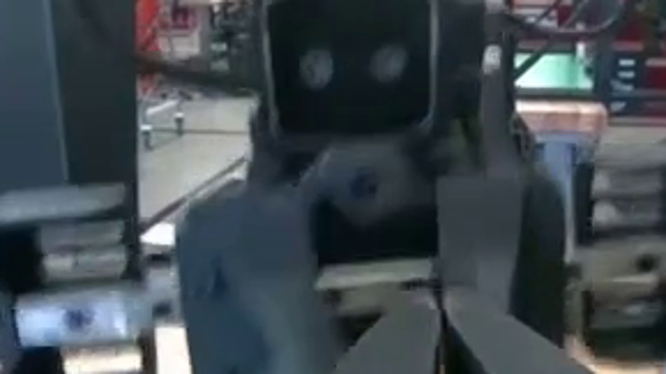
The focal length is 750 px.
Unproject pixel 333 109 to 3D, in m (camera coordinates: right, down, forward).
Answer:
(0.000, -0.020, 0.193)

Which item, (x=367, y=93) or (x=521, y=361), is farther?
(x=367, y=93)

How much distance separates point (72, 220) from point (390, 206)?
7.9cm

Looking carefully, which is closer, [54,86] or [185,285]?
[185,285]

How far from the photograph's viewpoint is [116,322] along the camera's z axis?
0.19 m

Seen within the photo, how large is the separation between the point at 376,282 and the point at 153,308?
0.06 metres

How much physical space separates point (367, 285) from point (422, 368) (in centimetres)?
10.0

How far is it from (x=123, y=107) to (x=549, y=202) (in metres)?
3.35

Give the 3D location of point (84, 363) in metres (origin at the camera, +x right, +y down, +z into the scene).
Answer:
(-0.063, 0.045, 0.193)

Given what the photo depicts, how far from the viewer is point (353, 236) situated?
0.19m

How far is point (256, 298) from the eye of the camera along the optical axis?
16.8cm

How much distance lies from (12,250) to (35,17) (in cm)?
294.1

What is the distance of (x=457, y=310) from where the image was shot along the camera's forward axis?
0.315 feet

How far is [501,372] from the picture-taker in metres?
0.08

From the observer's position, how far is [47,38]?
2.87 meters

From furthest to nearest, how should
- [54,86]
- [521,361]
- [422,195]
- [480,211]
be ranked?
1. [54,86]
2. [422,195]
3. [480,211]
4. [521,361]

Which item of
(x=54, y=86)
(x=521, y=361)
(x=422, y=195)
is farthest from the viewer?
(x=54, y=86)

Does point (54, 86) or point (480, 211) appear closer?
point (480, 211)

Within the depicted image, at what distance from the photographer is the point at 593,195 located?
0.19 m

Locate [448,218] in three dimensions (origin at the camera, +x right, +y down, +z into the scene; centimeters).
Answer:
(2.6, 0.7, 16.5)

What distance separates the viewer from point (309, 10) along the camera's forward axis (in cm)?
18.1

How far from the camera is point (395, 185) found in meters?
0.19

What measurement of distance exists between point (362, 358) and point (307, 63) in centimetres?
11.8
